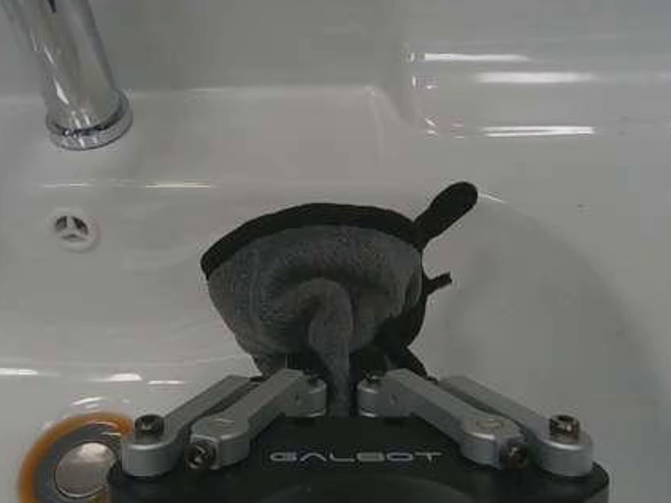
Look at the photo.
Q: What depth does the camera see the surface at (578, 346) at?
1: 268 mm
2: 76 mm
3: 115 mm
4: 176 mm
A: 1
Q: What's the z-distance of the surface at (621, 267) from the camera?
1: 522 mm
2: 969 mm
3: 152 mm
4: 281 mm
A: 4
Q: How much distance separates the camera from the surface at (243, 13)?
1: 356 mm
2: 776 mm
A: 1
Q: What is the distance between the camera and the surface at (40, 72)?
1: 643 mm
2: 323 mm
A: 2
Q: how far away is the surface at (138, 349) from the surface at (313, 91)
1: 115 mm
2: 193 mm
3: 324 mm
A: 2
Q: Guess how far the surface at (313, 91) is from the lens.
1: 702 mm
2: 381 mm
3: 2389 mm
4: 1296 mm
A: 2
